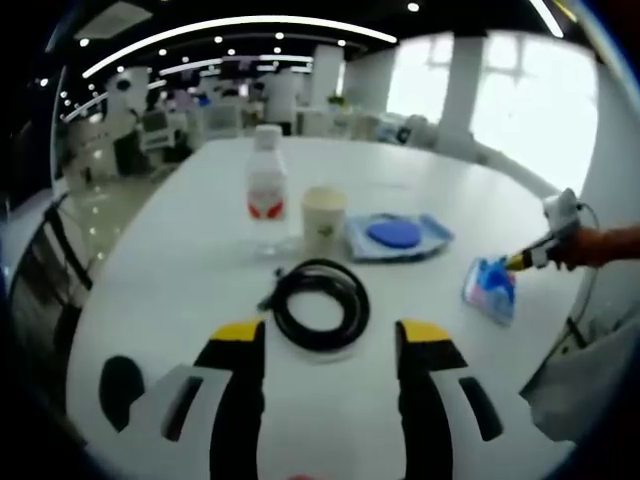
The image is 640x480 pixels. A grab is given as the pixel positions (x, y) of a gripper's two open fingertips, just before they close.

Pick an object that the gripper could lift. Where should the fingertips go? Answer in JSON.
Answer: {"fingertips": [[260, 299], [298, 305]]}

